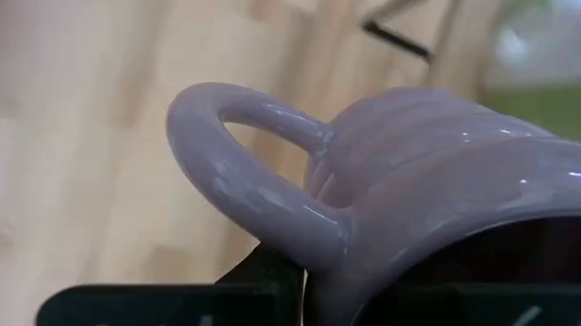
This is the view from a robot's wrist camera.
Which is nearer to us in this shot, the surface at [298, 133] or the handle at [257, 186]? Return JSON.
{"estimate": "handle at [257, 186]"}

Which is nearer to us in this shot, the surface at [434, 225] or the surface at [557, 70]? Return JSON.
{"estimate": "surface at [434, 225]"}

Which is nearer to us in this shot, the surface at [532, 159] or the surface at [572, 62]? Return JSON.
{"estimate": "surface at [532, 159]"}

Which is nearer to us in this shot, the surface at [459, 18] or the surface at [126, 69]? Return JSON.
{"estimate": "surface at [459, 18]"}

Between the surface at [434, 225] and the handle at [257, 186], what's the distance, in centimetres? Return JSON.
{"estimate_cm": 3.8}

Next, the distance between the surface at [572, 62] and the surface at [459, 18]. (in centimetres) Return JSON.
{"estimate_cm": 7.4}

